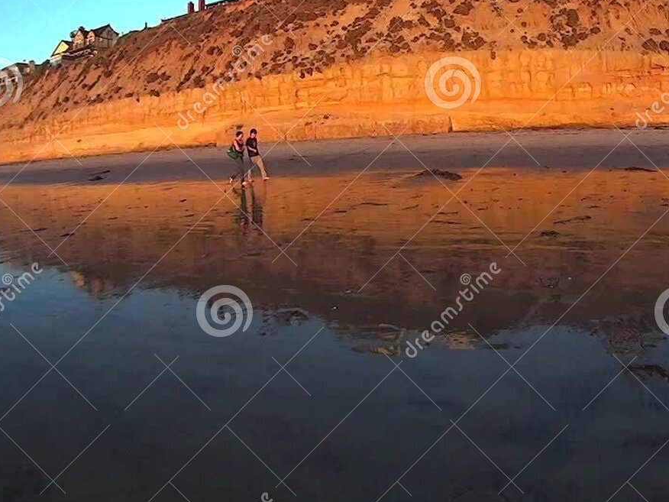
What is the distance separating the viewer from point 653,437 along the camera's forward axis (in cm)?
351

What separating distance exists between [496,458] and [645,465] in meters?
0.72

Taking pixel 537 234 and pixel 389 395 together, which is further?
pixel 537 234

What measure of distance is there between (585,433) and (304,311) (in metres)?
3.08

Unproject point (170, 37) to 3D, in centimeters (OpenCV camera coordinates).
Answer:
(-1303, -1696, 5095)

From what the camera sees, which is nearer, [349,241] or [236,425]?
[236,425]

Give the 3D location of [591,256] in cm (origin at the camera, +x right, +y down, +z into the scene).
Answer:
(301, 6, 762)

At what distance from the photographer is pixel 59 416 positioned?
427 centimetres

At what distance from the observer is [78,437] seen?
398cm

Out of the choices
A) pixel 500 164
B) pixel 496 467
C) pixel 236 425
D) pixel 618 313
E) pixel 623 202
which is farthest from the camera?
pixel 500 164

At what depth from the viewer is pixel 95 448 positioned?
3.84 metres

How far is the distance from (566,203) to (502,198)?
137 cm

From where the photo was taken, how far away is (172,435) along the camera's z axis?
3.90 meters

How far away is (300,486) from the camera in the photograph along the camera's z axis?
10.8ft

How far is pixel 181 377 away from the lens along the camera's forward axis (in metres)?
4.75

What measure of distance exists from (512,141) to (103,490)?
26.8 metres

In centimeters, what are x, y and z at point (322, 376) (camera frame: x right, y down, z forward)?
(-8, 87, 458)

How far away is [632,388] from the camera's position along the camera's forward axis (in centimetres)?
412

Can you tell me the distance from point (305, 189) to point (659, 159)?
1211 cm

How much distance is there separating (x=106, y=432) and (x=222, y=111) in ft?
126

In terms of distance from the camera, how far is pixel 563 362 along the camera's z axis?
4.55m

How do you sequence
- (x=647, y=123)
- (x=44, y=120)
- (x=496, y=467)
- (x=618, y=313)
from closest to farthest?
1. (x=496, y=467)
2. (x=618, y=313)
3. (x=647, y=123)
4. (x=44, y=120)

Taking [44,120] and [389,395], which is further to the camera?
[44,120]
